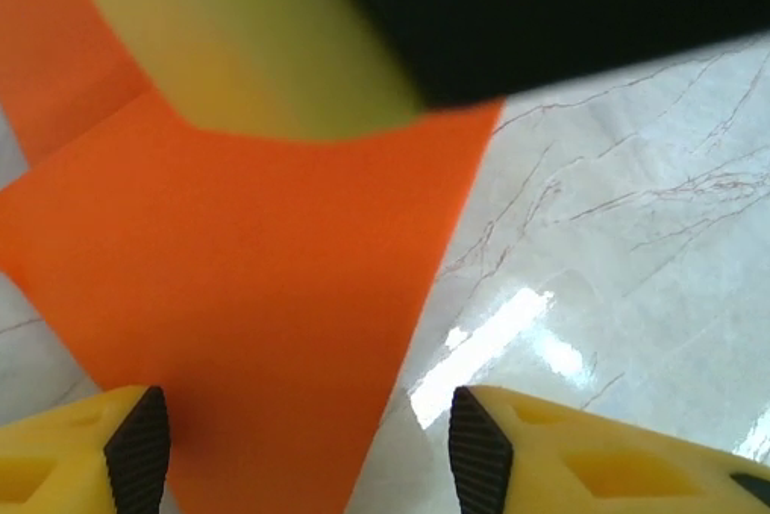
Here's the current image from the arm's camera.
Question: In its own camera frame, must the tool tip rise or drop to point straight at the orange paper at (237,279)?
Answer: Shift up, then it points at the orange paper at (237,279).

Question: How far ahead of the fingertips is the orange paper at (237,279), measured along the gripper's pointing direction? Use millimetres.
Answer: 21 millimeters more.

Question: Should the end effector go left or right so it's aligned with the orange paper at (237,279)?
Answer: left

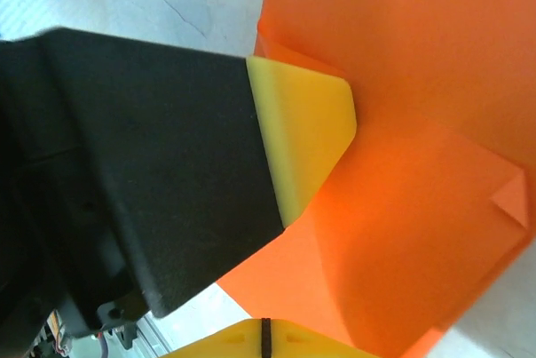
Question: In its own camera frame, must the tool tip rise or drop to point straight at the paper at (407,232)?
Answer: Shift up, then it points at the paper at (407,232).

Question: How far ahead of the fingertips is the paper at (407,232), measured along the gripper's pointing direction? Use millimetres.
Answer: 15 millimeters more.

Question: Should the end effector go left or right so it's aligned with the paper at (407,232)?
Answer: right

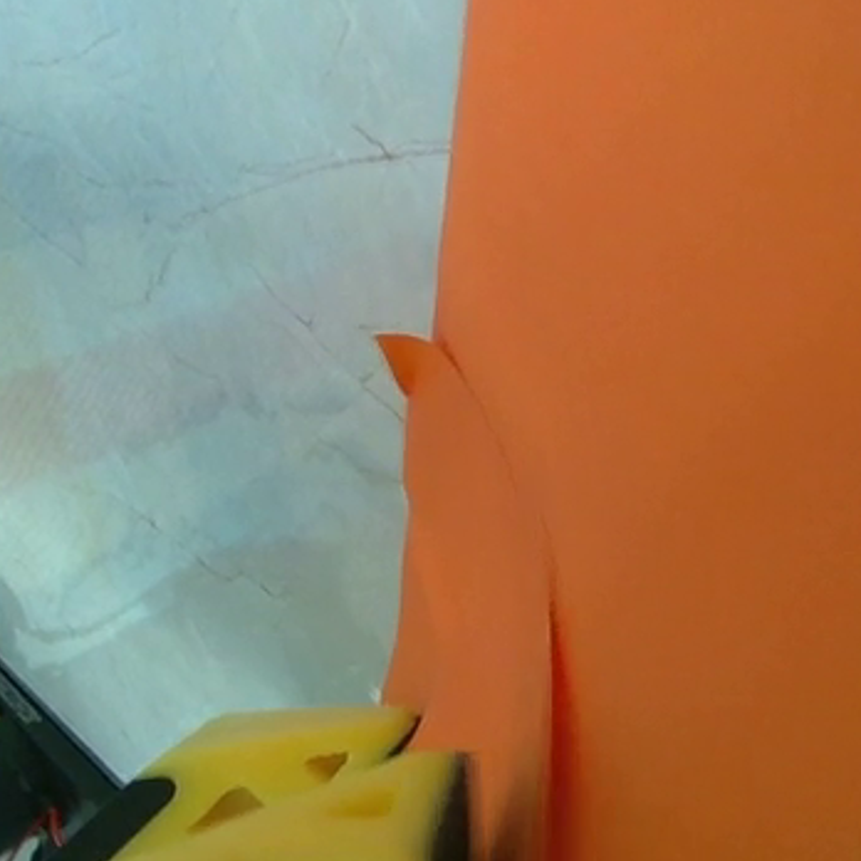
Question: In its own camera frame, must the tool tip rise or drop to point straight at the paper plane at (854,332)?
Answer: Shift up, then it points at the paper plane at (854,332).

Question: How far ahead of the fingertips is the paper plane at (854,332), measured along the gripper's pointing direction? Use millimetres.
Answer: 13 millimeters more.

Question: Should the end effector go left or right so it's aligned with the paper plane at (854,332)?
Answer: right

